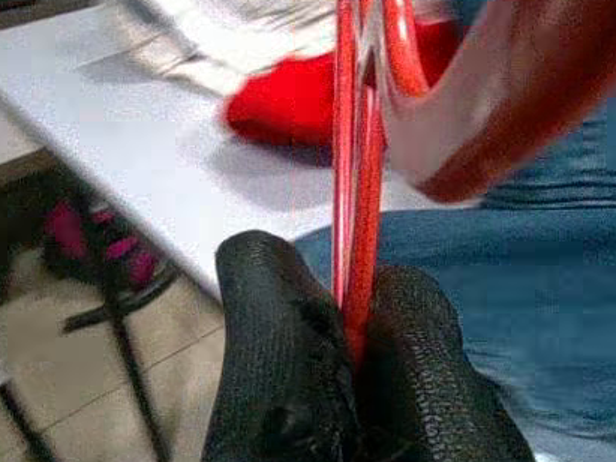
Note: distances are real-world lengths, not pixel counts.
The straight-line distance between the point at column 552, row 300 and the point at column 582, row 419 is five centimetres.
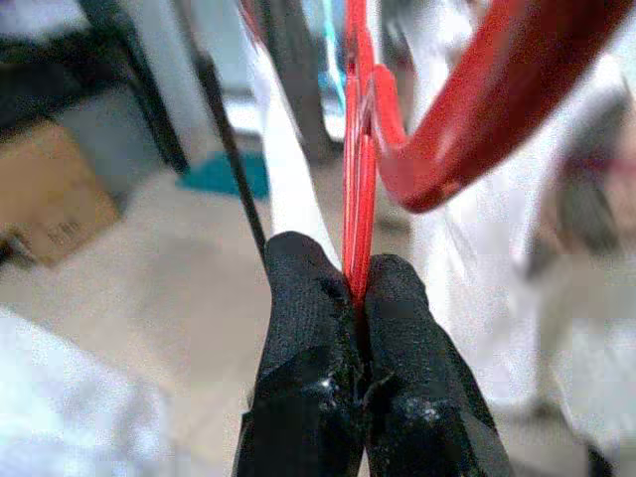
The straight-line distance between the point at column 318, row 311 and the point at column 512, row 229 is thirty-nine centimetres.
